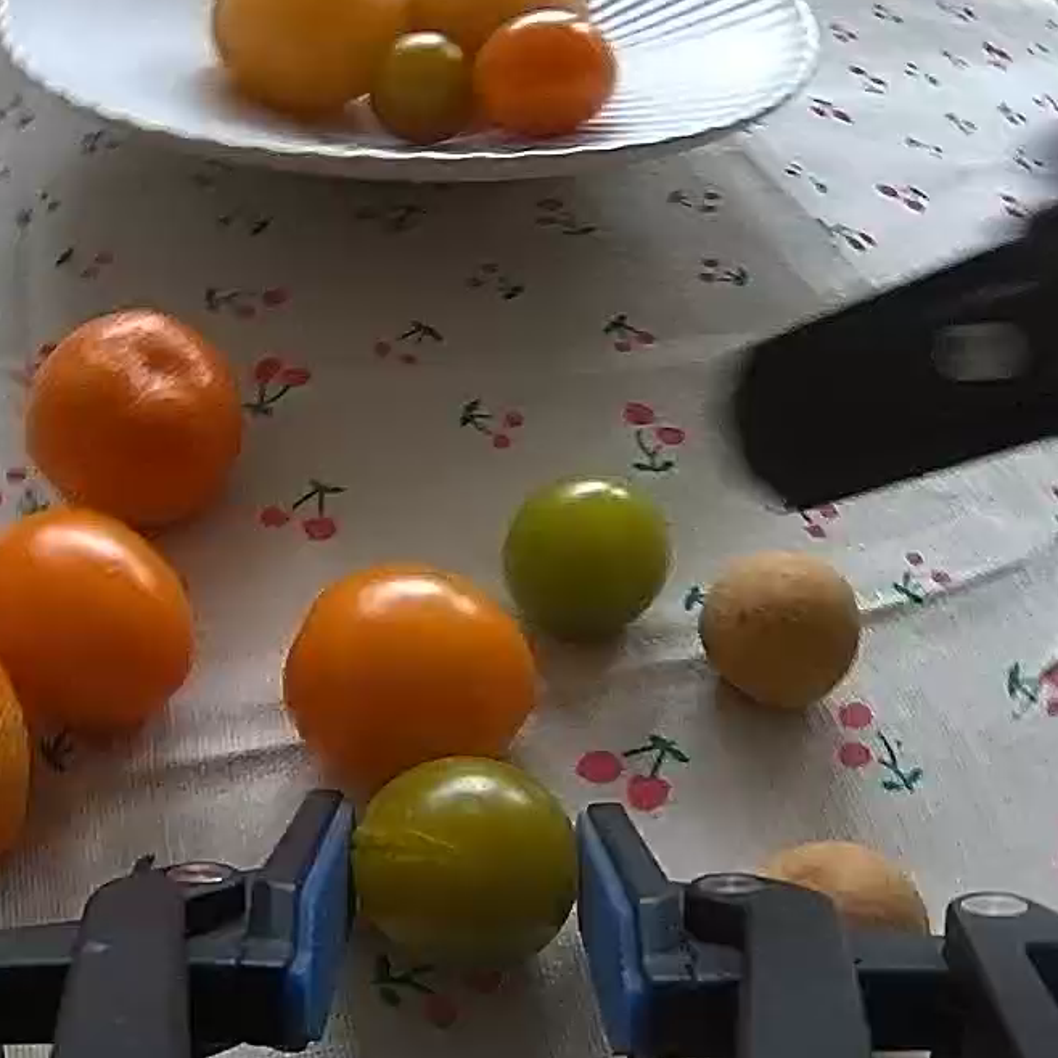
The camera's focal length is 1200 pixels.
What's the green tomato located at [582, 542]'s width, in cm?
Approximately 2.7 cm
How far from the camera would you say the green tomato located at [582, 542] is, in cm?
Approximately 19.1 cm
I'd like the distance from the camera to the white ribbed plate. Report lengths in cm.
Approximately 29.1 cm
